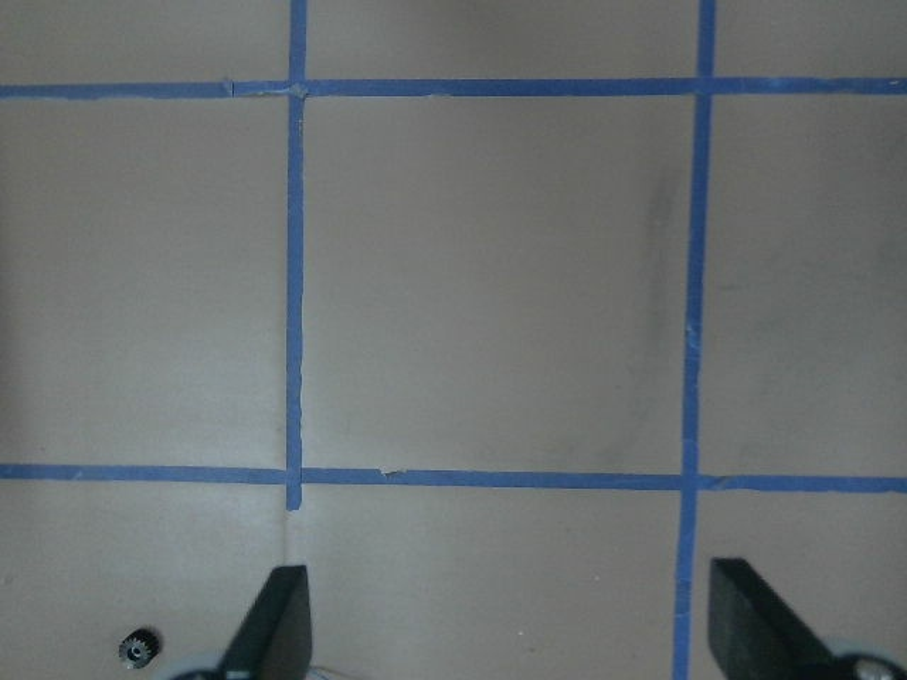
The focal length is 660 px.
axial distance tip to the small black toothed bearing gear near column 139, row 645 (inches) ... 10
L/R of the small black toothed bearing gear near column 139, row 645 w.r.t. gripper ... left
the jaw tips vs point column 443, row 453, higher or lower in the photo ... lower
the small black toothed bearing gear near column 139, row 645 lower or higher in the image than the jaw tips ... lower
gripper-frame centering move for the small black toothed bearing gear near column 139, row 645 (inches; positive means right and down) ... [-8, 7]
